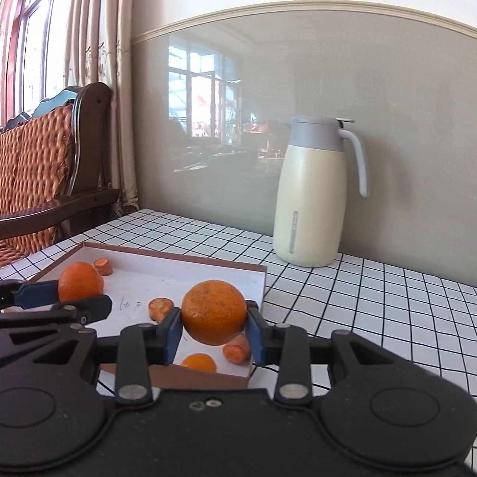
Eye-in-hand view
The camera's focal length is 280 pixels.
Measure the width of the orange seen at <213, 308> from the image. 1.3 inches
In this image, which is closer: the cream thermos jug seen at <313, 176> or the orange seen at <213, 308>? the orange
